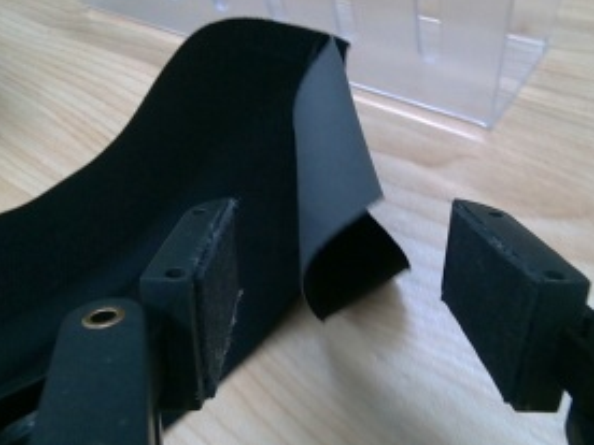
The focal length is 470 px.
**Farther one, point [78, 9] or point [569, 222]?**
point [78, 9]

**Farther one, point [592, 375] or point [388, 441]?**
point [388, 441]

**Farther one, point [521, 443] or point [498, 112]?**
point [498, 112]

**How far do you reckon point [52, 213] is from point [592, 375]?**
0.213 m

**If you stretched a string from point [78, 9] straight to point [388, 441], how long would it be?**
0.346 m

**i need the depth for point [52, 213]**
0.212 m

